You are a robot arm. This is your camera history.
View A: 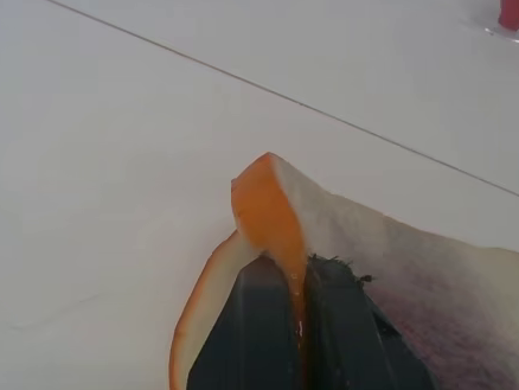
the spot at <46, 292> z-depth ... 130 mm.
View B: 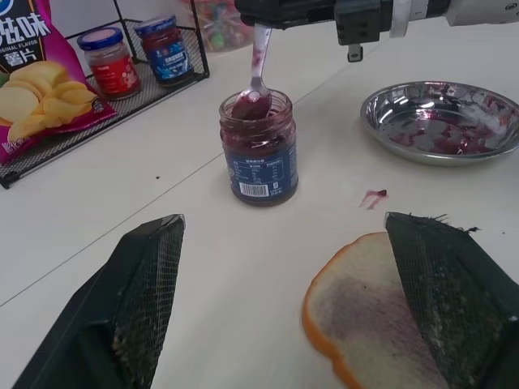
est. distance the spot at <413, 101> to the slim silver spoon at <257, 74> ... 189 mm.
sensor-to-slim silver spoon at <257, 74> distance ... 234 mm.
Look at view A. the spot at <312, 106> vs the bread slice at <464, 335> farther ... The spot at <312, 106>.
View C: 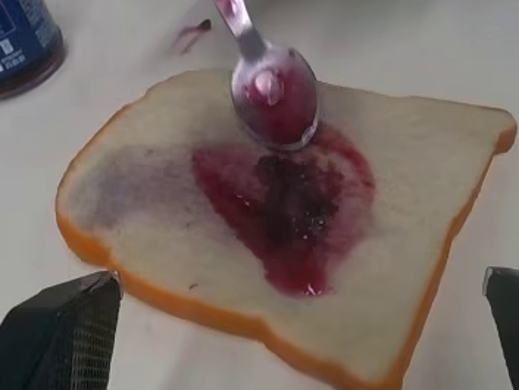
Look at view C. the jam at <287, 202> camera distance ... 179 mm.
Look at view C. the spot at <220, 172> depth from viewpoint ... 193 mm.
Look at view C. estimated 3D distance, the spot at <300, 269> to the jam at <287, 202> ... 25 mm.
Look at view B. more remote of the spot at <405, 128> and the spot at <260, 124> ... The spot at <405, 128>.
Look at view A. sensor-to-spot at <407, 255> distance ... 130 mm.
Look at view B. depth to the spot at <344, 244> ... 226 mm.
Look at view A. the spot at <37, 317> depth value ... 124 mm.
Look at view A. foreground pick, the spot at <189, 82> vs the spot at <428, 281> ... The spot at <428, 281>.
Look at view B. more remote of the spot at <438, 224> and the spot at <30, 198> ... The spot at <30, 198>.
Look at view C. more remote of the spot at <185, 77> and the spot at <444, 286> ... The spot at <185, 77>.
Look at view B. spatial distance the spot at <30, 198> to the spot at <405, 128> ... 379 mm.
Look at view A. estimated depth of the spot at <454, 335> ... 112 mm.
